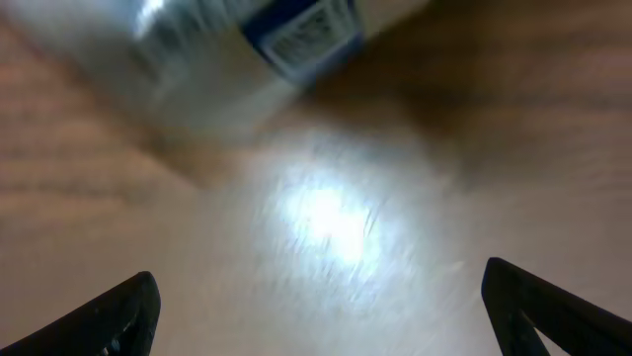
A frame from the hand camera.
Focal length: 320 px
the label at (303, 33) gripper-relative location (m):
left 0.003; up 0.070; forward 0.041
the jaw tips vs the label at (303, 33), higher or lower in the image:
lower
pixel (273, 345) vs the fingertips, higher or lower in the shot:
lower
